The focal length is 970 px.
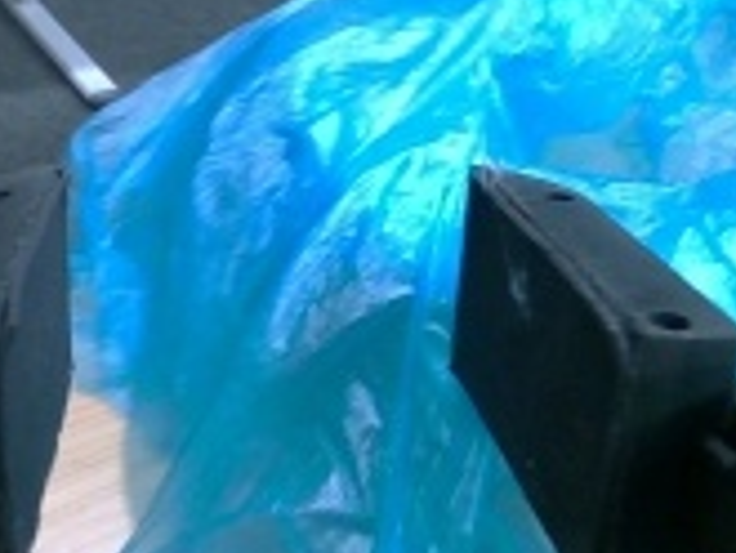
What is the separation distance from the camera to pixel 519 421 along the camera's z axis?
0.096m

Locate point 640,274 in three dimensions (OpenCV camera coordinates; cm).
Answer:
(2.2, 0.0, 8.8)

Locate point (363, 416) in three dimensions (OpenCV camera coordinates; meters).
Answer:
(-0.001, 0.018, 0.127)

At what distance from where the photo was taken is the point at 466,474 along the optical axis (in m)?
0.118

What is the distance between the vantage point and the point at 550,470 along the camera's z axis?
9.1 centimetres

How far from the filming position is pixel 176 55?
1982mm

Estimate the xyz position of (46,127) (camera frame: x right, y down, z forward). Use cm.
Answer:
(-56.5, -26.2, 163.1)

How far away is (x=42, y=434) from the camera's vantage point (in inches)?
3.53

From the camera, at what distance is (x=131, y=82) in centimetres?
185.2

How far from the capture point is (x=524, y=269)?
9.5 cm

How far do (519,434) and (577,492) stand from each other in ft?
0.033

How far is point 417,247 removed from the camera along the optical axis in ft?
0.468

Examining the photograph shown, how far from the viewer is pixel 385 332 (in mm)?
132

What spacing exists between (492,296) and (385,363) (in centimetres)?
3.1
